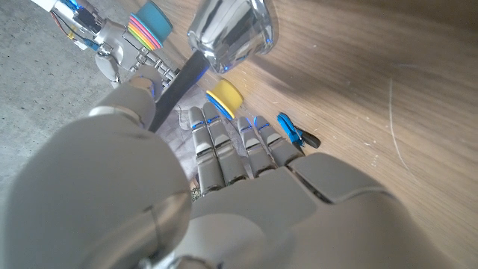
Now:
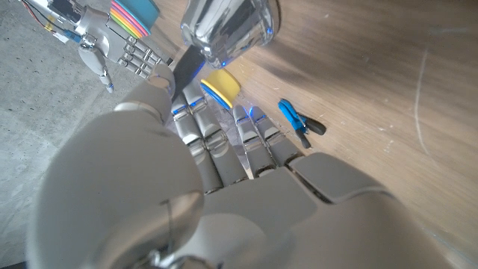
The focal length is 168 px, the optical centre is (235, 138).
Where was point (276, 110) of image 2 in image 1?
[275, 123]
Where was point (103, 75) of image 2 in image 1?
[115, 80]
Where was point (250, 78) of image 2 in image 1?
[252, 91]
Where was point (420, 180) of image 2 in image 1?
[405, 194]
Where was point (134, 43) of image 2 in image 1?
[146, 54]
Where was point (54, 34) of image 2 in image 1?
[75, 42]
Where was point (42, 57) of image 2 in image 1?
[58, 61]
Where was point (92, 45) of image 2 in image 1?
[108, 53]
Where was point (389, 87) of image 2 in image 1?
[368, 107]
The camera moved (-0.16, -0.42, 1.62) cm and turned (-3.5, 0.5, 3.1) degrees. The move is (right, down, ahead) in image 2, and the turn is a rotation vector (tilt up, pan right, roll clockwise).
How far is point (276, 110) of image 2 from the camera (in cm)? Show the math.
In image 1: (275, 123)
Lens distortion: small
Corrected for the turn = (275, 123) rotated by (3.5, -0.5, -3.1) degrees = (273, 111)
Shift in x = 273 − 276 = -3 px, too small to triangulate
Depth ≈ 32.0 cm
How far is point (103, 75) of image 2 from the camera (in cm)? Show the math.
In image 1: (115, 80)
Lens distortion: small
Corrected for the turn = (115, 80) rotated by (3.5, -0.5, -3.1) degrees = (107, 75)
Shift in x = 107 − 103 = 4 px, too small to triangulate
Depth ≈ 42.1 cm
